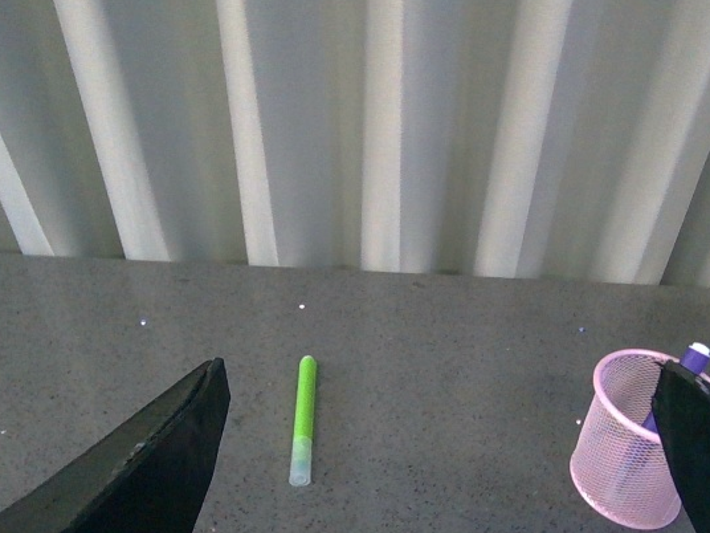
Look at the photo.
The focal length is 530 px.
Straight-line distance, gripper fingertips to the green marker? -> 36.9 centimetres.
